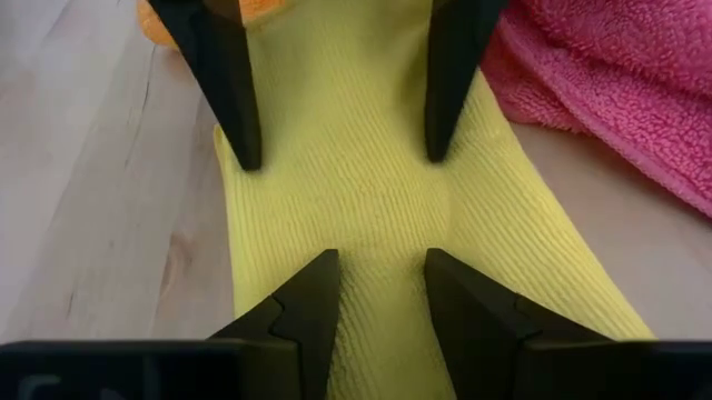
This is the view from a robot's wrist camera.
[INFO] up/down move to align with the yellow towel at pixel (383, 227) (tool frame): Up: 0.8 centimeters.
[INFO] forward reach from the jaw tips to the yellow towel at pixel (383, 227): 0.7 centimeters.
